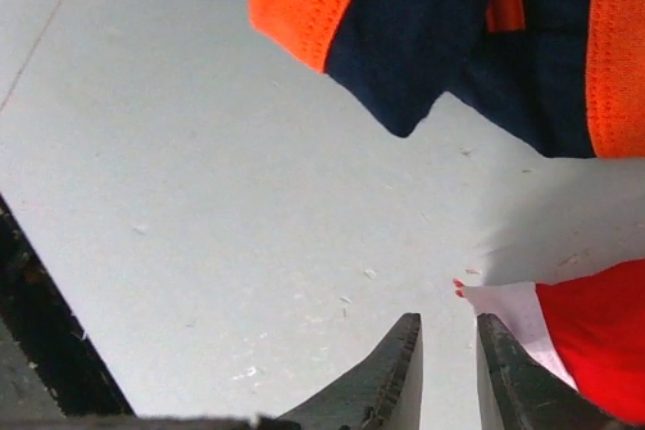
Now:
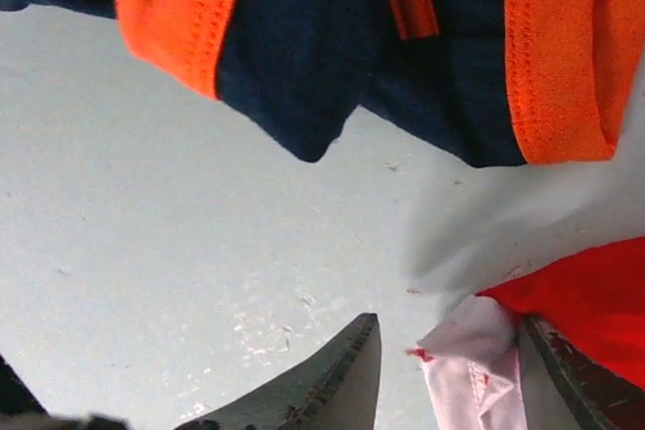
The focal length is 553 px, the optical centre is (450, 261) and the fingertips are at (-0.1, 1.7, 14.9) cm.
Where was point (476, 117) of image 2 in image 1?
[553, 109]
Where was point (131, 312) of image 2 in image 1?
[198, 274]
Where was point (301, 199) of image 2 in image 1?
[375, 176]
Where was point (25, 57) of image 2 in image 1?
[129, 26]
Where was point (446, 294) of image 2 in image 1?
[502, 276]
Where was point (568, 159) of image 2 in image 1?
[635, 155]
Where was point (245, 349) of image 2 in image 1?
[303, 317]
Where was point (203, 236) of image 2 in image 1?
[276, 206]
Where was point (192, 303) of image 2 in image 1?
[258, 269]
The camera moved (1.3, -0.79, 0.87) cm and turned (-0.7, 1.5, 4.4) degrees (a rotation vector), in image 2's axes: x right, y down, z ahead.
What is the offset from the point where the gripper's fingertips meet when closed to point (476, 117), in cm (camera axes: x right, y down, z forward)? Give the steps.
In image 1: (553, 109)
Lens distortion: small
Corrected for the turn = (553, 109) rotated by (0.7, -1.5, -4.4) degrees = (526, 95)
Disparity in x = 526 - 476 = 50 px
Pixels from centre = 526 - 450 = 76 px
Depth = (focal length * move right - pixels from centre * move ahead) / disparity = (553 * 1.3 - 76 * 0.87) / 50 = (718.9 - 66.12) / 50 = 652.78 / 50 = 13.1 cm
Right of the camera = (x - centre x) * depth / focal length = (476 - 450) * 13.1 / 553 = 0.6 cm
Down from the camera = (y - centre y) * depth / focal length = (117 - 261) * 13.1 / 553 = -3.4 cm
Offset = (right, down, depth) - fingertips = (0.6, -3.4, 13.1) - (-0.1, 1.7, 14.9) = (0.7, -5.1, -1.8) cm
Is that point where the fingertips would close? no
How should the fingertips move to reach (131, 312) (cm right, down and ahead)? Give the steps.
In image 1: (198, 274)
Lens distortion: small
Corrected for the turn = (198, 274) rotated by (0.7, -1.5, -4.4) degrees = (182, 287)
Disparity in x = 182 - 131 = 51 px
Pixels from centre = 182 - 450 = -268 px
Depth = (focal length * move right - pixels from centre * move ahead) / disparity = (553 * 1.3 - (-268) * 0.87) / 51 = (718.9 - (-233.16)) / 51 = 952.06 / 51 = 18.7 cm
Right of the camera = (x - centre x) * depth / focal length = (131 - 450) * 18.7 / 553 = -10.8 cm
Down from the camera = (y - centre y) * depth / focal length = (312 - 261) * 18.7 / 553 = 1.7 cm
Offset = (right, down, depth) - fingertips = (-10.8, 1.7, 18.7) - (-0.1, 1.7, 14.9) = (-10.7, 0.0, 3.8) cm
Is that point where the fingertips would close? no
